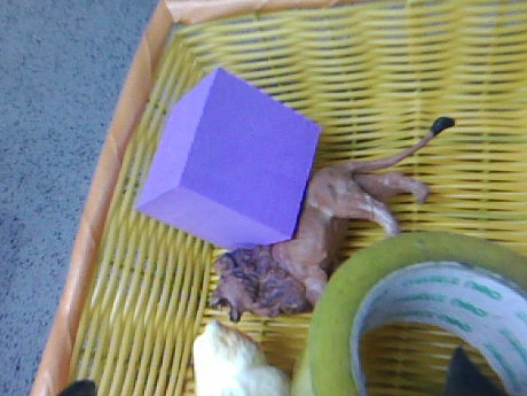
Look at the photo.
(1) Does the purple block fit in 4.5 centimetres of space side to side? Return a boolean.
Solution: False
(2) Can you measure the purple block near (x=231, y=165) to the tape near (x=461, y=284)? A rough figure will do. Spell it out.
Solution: Eleven centimetres.
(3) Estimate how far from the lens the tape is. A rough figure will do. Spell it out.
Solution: Twenty-two centimetres.
